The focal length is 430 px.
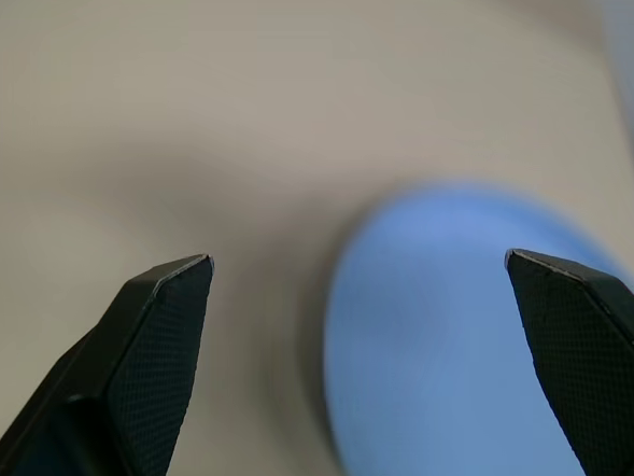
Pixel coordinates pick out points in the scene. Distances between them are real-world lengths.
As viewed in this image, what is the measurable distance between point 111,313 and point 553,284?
3.14 inches

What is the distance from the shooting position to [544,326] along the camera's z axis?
85 millimetres

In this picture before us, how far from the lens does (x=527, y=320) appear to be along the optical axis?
0.092 m

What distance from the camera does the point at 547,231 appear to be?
247 millimetres

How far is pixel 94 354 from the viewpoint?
0.200ft

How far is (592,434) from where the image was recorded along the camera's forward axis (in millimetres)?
70

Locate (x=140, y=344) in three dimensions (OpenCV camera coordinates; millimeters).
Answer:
(-27, 16, 64)

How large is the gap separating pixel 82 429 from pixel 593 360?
78 millimetres

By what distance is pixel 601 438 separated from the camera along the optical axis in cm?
6.8

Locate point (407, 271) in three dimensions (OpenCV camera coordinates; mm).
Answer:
(41, 16, 193)

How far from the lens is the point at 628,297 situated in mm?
69

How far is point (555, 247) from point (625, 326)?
0.657ft

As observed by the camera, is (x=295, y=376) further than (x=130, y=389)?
Yes

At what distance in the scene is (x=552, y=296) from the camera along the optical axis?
81 millimetres

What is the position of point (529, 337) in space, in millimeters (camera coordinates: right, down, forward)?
(46, 22, 91)

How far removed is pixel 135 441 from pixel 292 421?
9.8 cm

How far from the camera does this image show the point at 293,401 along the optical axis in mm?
157
